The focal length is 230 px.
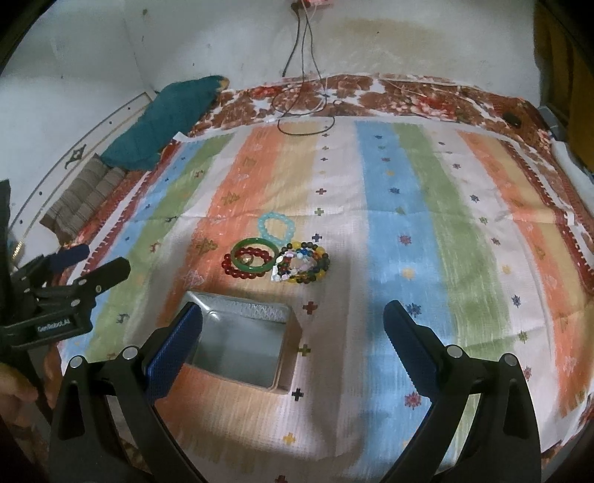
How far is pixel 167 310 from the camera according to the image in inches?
11.90

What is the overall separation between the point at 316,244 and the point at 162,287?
0.269 m

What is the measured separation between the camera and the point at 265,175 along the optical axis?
486mm

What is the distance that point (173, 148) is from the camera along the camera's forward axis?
0.687 metres

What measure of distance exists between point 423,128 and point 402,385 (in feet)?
2.152

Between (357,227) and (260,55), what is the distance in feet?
3.060

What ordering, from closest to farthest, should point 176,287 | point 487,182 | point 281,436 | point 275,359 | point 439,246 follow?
point 281,436 < point 275,359 < point 439,246 < point 176,287 < point 487,182

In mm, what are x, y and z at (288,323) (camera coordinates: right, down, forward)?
(-8, 79, 218)

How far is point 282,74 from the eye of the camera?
81.6cm

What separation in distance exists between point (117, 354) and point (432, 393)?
42.7cm

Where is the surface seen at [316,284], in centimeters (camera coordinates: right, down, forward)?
(2.8, 5.6, 30.8)

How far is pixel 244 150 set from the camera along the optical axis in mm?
572

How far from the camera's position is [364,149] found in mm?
496

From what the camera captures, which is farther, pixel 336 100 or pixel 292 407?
pixel 336 100

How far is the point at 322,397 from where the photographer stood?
0.210 meters

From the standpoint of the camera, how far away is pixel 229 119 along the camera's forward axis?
0.759 meters

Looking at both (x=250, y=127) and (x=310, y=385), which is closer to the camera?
(x=310, y=385)

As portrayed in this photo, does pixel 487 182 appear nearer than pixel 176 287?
No

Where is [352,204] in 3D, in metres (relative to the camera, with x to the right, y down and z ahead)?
(0.099, -0.068, 0.387)

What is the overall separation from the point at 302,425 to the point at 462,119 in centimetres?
93.8

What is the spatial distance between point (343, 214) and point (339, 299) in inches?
5.90

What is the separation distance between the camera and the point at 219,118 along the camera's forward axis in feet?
2.547

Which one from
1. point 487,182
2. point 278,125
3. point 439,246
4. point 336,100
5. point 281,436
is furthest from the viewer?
point 336,100
